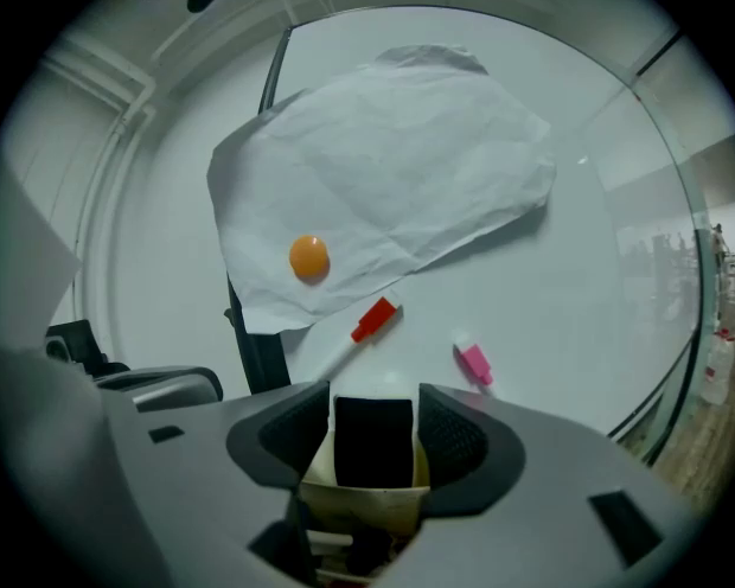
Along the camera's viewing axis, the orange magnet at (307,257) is 123 millimeters out.
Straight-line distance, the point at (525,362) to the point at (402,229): 140 millimeters.
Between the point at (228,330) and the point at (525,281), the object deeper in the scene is the point at (228,330).
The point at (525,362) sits 107 millimeters from the camera.
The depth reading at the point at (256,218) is 133 millimeters.
